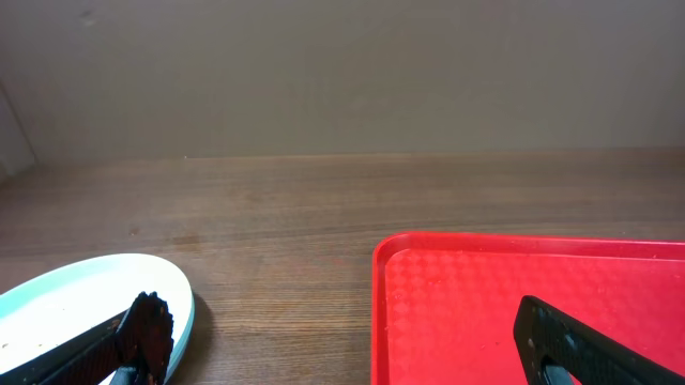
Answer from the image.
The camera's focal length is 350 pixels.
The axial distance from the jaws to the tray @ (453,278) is 199 mm.
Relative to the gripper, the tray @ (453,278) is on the right.
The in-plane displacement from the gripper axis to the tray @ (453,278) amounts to 108 mm to the right and 153 mm down.
